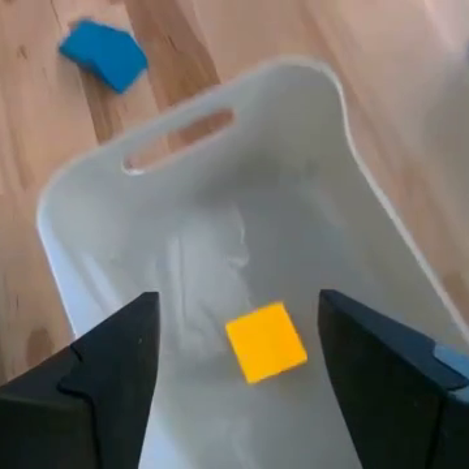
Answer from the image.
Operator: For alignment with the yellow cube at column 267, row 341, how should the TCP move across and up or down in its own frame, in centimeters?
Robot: right 2.1 and down 6.3
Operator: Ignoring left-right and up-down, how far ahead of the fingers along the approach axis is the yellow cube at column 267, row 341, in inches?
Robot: 3.0
